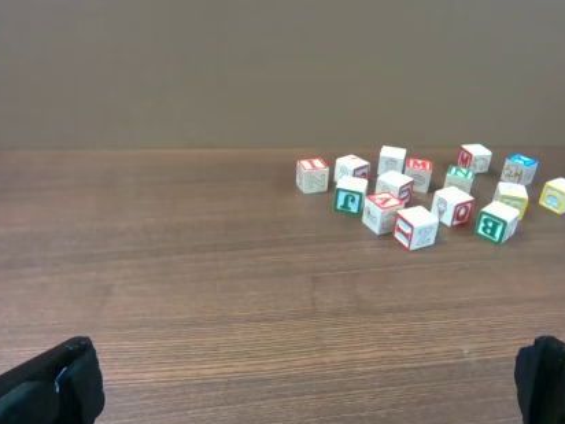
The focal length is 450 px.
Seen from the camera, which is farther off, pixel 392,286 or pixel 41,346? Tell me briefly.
Looking at pixel 392,286 and pixel 41,346, the one further back is pixel 392,286.
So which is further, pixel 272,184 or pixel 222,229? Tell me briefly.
For pixel 272,184 versus pixel 222,229, the deeper object is pixel 272,184.
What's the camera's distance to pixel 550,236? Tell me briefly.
The distance between the lens and pixel 550,236 is 0.450 m.
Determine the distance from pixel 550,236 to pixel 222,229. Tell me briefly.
Pixel 550,236 and pixel 222,229 sit about 0.343 m from each other.
